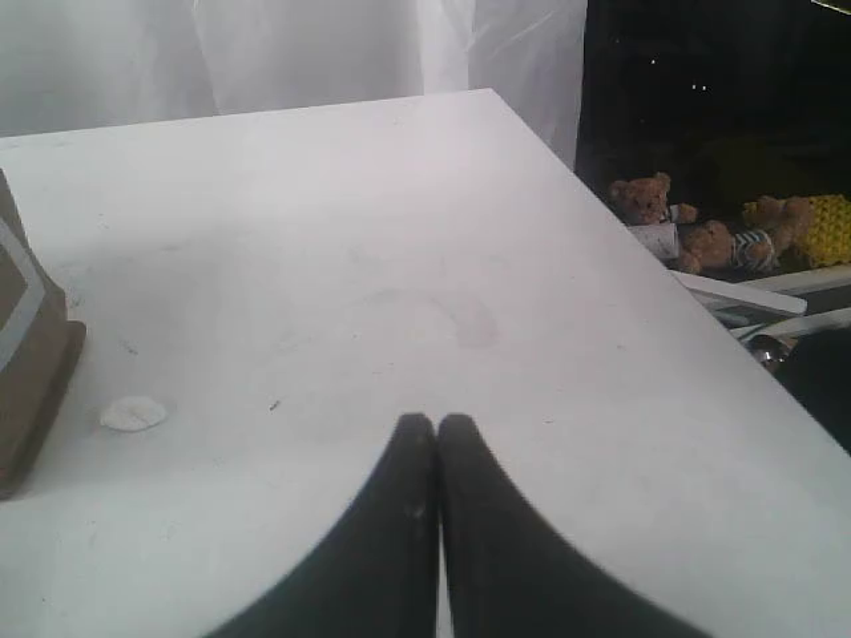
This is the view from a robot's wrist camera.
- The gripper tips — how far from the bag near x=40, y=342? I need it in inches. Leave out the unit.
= 11.9
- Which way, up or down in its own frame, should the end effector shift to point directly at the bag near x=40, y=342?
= down
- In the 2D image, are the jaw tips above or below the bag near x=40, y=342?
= below
